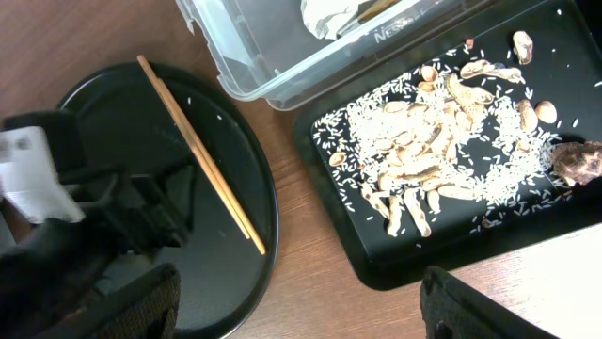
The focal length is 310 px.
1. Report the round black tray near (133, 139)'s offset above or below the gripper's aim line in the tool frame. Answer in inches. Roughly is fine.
down 2 inches
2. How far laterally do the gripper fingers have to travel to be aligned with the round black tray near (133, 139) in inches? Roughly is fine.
left 8 inches
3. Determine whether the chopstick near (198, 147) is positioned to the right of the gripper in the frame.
no
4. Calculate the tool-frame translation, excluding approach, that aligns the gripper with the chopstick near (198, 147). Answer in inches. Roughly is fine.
left 5 inches, down 2 inches
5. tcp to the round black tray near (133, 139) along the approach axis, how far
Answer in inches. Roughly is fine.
12 inches
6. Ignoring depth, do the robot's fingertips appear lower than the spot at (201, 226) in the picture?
yes
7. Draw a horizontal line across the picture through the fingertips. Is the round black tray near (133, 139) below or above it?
above
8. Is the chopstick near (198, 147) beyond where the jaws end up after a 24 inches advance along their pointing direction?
no
